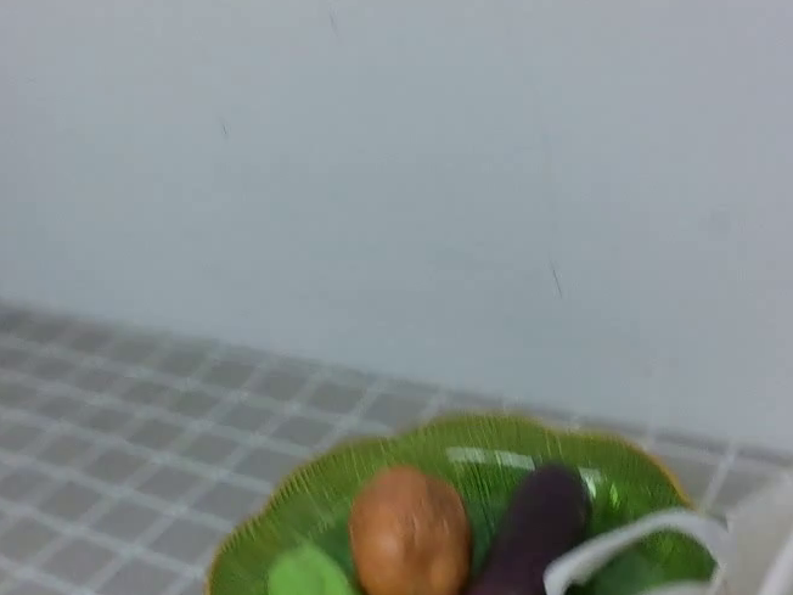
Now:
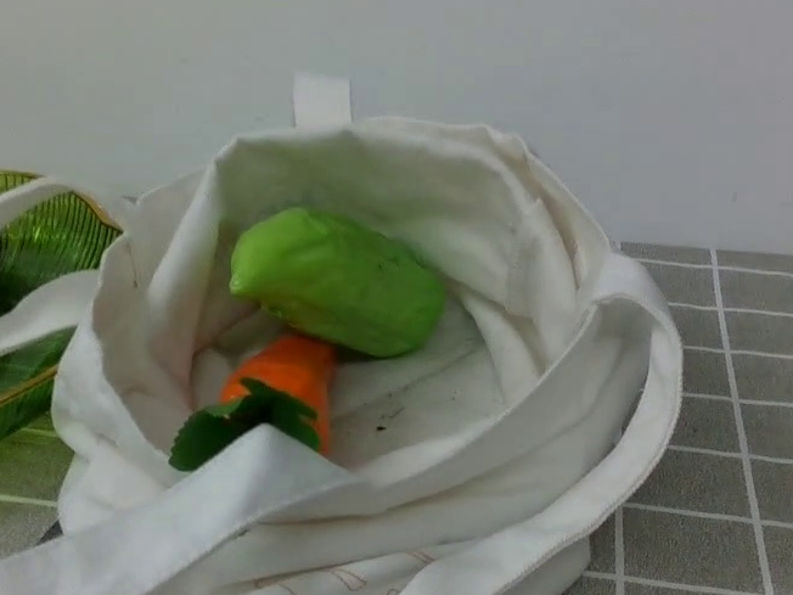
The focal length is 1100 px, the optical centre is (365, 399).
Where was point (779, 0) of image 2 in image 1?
out of view
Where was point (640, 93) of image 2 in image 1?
out of view
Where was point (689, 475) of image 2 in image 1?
out of view
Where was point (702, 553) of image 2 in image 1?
out of view
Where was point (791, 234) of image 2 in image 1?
out of view
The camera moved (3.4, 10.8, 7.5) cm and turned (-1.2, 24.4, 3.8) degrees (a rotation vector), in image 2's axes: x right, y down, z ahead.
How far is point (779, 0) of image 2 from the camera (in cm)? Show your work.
Match in image 1: out of view, so can't triangulate
Depth ≈ 50.0 cm
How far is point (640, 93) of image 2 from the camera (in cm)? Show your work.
Match in image 1: out of view, so can't triangulate
Depth ≈ 53.3 cm
